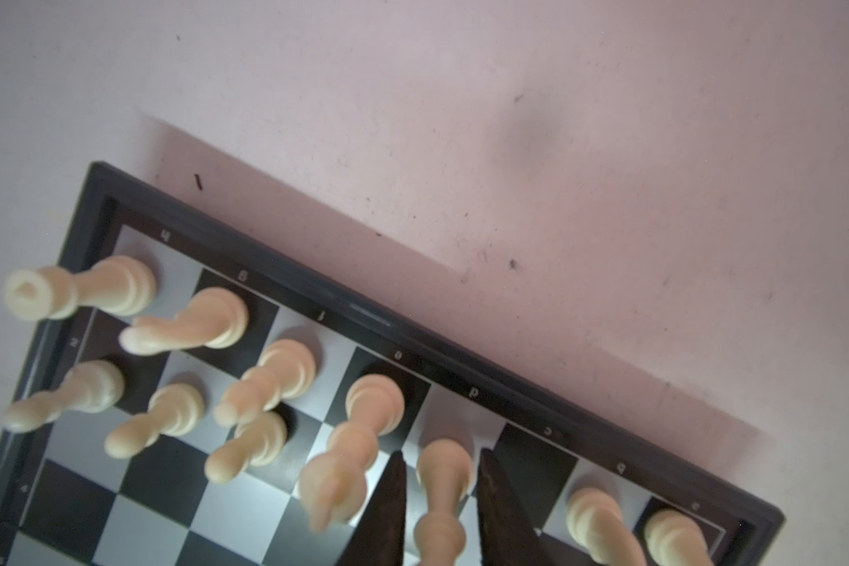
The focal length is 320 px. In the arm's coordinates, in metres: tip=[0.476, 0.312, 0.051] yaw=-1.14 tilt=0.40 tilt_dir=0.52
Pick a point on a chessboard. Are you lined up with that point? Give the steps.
Chessboard: pixel (93, 511)
Going straight down, the gripper lands at: (435, 468)
Error right in the picture: about -0.122 m
Error up in the picture: about -0.025 m
Picture right, in the arm's axes = (cos(yaw), sin(yaw)) = (cos(-1.14), sin(-1.14)) = (0.418, -0.909)
Picture up, in the arm's axes = (-sin(yaw), cos(yaw)) = (0.909, 0.418)
Move = error right * picture right + error up * picture up = -0.122 * (0.418, -0.909) + (-0.025) * (0.909, 0.418) = (-0.074, 0.100) m
Target = tip + move = (0.476, 0.312) + (-0.074, 0.100) = (0.402, 0.412) m
Distance to move = sqrt((-0.074)^2 + 0.100^2) = 0.124 m
Lined up (within 0.02 m)? 0.124 >= 0.02, so no
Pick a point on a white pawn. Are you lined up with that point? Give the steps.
White pawn: pixel (90, 390)
Going straight down, the gripper lands at: (435, 468)
Error right in the picture: about -0.108 m
Error up in the picture: about 0.020 m
Picture right, in the arm's axes = (cos(yaw), sin(yaw)) = (cos(-1.14), sin(-1.14)) = (0.418, -0.909)
Picture up, in the arm's axes = (-sin(yaw), cos(yaw)) = (0.909, 0.418)
Move = error right * picture right + error up * picture up = -0.108 * (0.418, -0.909) + 0.020 * (0.909, 0.418) = (-0.027, 0.107) m
Target = tip + move = (0.476, 0.312) + (-0.027, 0.107) = (0.449, 0.419) m
Distance to move = sqrt((-0.027)^2 + 0.107^2) = 0.110 m
Lined up (within 0.02 m)? 0.110 >= 0.02, so no
